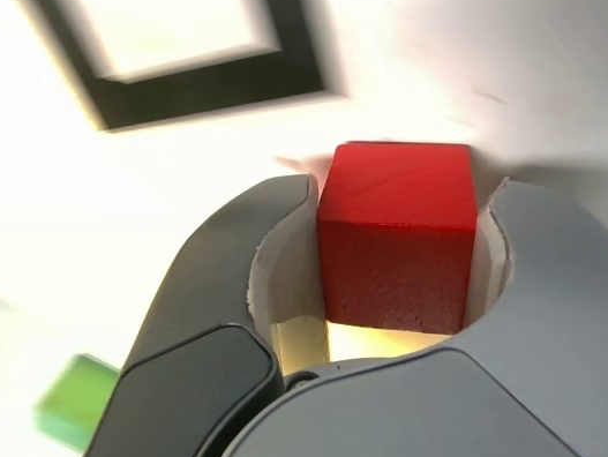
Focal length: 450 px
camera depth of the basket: no basket in view
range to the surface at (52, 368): 32.5 centimeters
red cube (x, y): (396, 246)
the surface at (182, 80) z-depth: 15.0 centimeters
